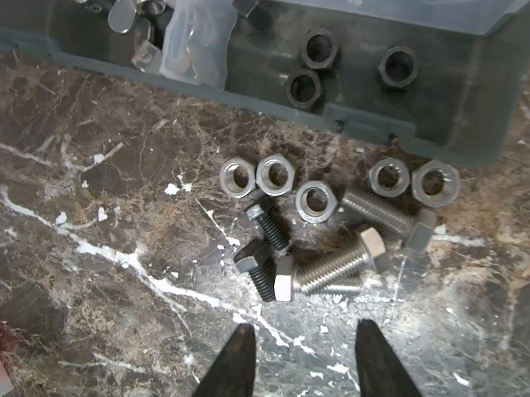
<question>Where is the silver screw at [413, 229] left-right relative to the gripper fingers, and how far? Tell me briefly.</question>
<answer>0.06 m to the right, roughly.</answer>
<question>How much should the claw move across and up or down to aim at the grey plastic organiser box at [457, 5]? Tell me briefly.</question>
<answer>Adjust 0.07 m to the right and 0.10 m up.</answer>
<question>from the fingertips, is the black screw at [261, 213] under 0.2 m away</question>
<answer>yes</answer>
<question>In the approach direction, what's the distance between the fingertips and the grey plastic organiser box? Tell me briefly.</question>
<answer>0.08 m along the approach axis.</answer>
<question>Going 0.035 m along the direction the fingers point: short of the silver screw at [413, 229] still?</question>
<answer>yes</answer>
